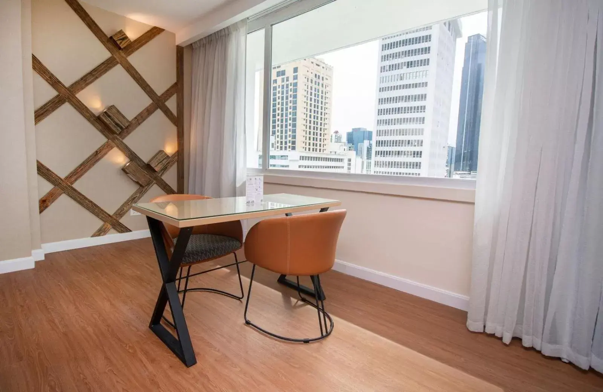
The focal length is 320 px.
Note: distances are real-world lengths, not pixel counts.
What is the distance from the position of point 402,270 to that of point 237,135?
2271 millimetres

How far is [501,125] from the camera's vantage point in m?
1.88

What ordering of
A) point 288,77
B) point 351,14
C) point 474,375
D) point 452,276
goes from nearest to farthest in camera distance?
point 474,375 < point 452,276 < point 351,14 < point 288,77

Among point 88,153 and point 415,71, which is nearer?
point 415,71

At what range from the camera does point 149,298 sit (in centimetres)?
232

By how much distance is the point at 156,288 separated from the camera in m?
2.50

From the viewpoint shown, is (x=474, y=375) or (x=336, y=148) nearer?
(x=474, y=375)

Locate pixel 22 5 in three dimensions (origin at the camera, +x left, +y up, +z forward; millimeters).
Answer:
(2487, 1695, 2838)

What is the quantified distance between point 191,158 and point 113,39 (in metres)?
1.55

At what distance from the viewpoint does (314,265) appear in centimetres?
177

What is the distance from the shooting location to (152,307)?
2.19 meters

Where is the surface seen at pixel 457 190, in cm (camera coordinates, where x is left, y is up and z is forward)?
(-108, 4, 221)

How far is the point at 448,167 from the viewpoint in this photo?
93.2 inches

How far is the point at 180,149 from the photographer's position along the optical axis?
170 inches

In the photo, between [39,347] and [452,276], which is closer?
[39,347]

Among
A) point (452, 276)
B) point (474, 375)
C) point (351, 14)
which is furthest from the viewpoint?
point (351, 14)

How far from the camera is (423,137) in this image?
2.50m

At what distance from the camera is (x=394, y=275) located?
260 centimetres

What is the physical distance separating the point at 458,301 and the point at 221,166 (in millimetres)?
2770

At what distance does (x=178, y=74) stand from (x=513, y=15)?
3.74 m

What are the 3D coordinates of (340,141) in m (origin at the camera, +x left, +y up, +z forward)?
(-0.38, 0.52, 3.07)

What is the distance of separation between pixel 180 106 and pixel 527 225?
13.2 feet

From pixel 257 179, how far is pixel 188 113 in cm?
268
